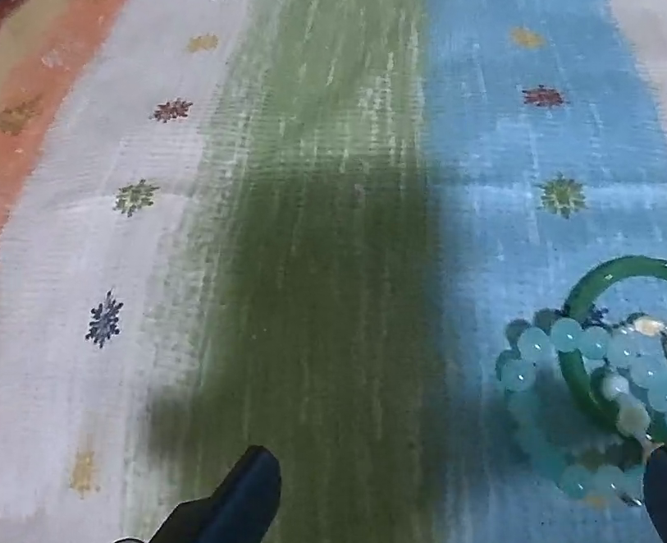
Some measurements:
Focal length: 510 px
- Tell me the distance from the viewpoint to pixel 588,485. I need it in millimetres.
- About 139 mm from the camera.
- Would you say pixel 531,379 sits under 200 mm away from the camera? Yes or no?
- Yes
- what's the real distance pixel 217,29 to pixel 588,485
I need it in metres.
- It's about 0.300 m.
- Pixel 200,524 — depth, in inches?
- That's 3.2 in.
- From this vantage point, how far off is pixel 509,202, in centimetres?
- Somewhere near 19.3 cm.
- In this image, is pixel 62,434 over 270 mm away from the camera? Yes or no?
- No
